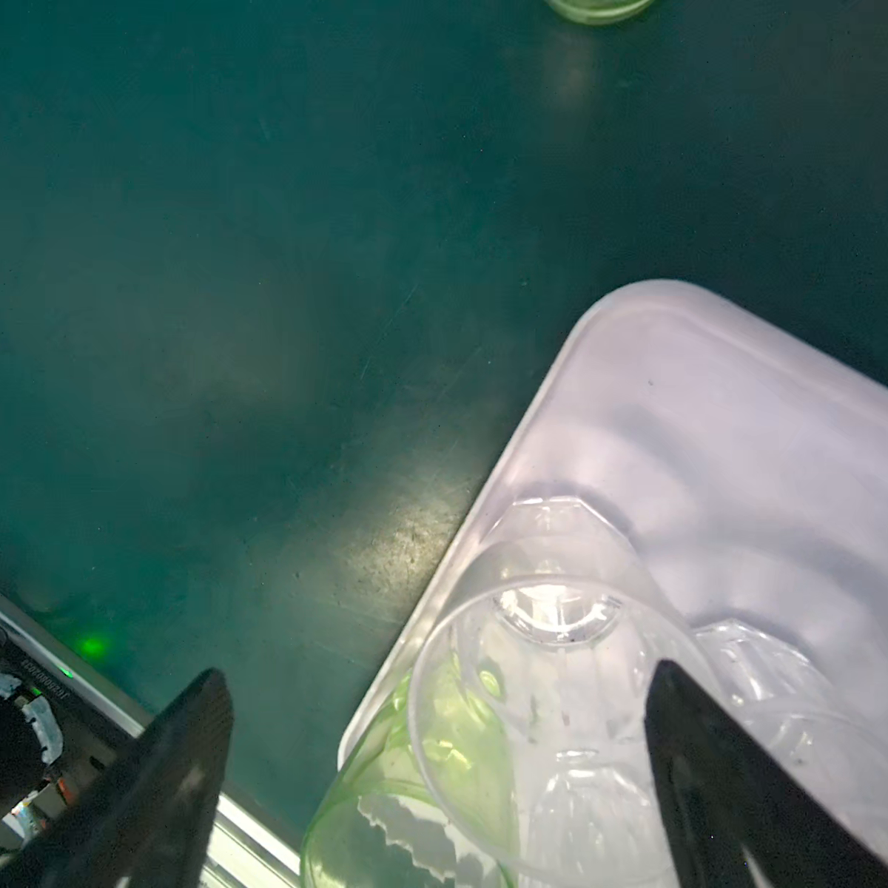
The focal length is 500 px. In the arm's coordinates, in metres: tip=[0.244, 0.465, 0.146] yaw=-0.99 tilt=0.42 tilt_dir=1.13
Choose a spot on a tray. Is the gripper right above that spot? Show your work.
Tray: pixel (789, 462)
Going straight down, the gripper lands at: (490, 513)
Error right in the picture ≈ 0.113 m
Error up in the picture ≈ 0.025 m
Picture right, in the arm's axes = (cos(yaw), sin(yaw)) = (cos(-0.99), sin(-0.99)) = (0.549, -0.836)
Picture up, in the arm's axes = (-sin(yaw), cos(yaw)) = (0.836, 0.549)
Move = error right × picture right + error up × picture up = 0.113 × (0.549, -0.836) + 0.025 × (0.836, 0.549) = (0.083, -0.081) m
Target = tip + move = (0.244, 0.465) + (0.083, -0.081) = (0.327, 0.384) m
Length of the move = √(0.083² + (-0.081)²) = 0.116 m
Lined up (within 0.02 m)? 0.116 ≥ 0.02, so no
